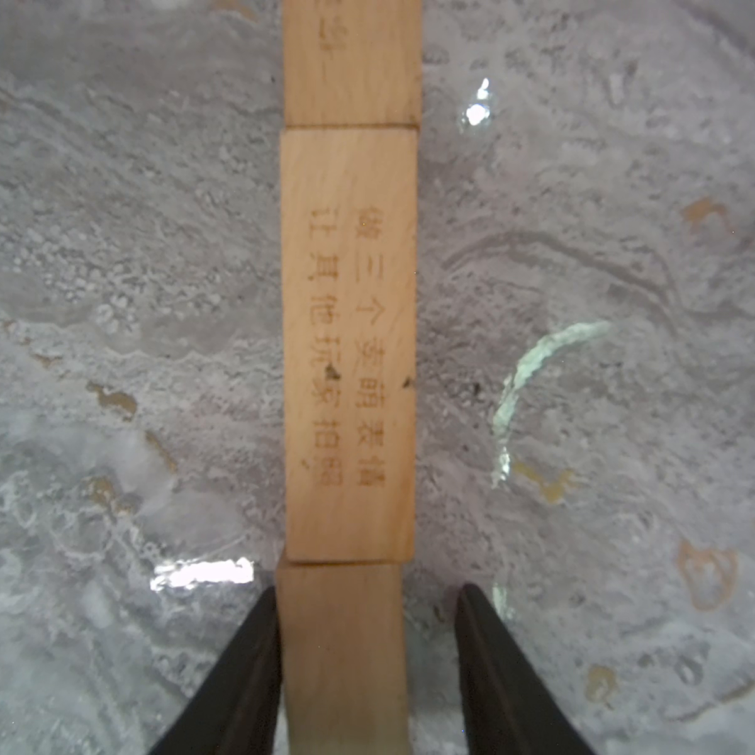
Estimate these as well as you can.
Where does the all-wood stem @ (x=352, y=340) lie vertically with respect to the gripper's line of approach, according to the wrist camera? Go 2.3 inches up.
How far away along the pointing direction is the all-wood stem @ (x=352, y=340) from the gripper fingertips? The all-wood stem @ (x=352, y=340): 0.4 inches.
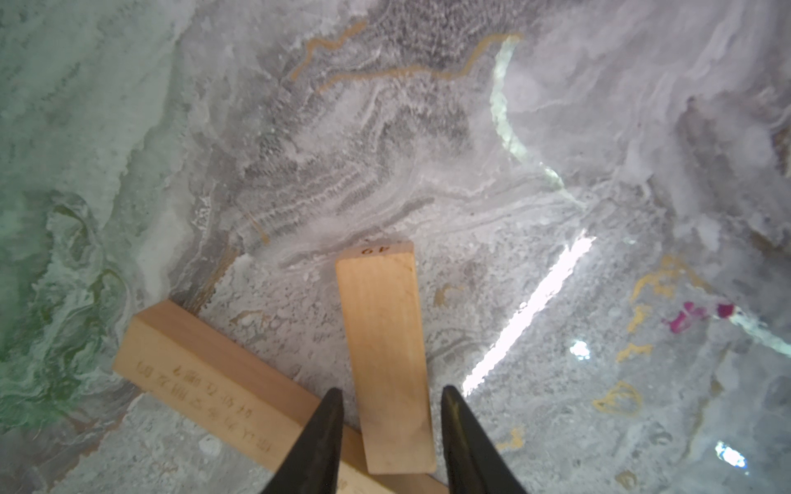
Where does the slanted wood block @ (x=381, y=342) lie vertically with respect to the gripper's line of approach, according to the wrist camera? Go 0.9 inches up.
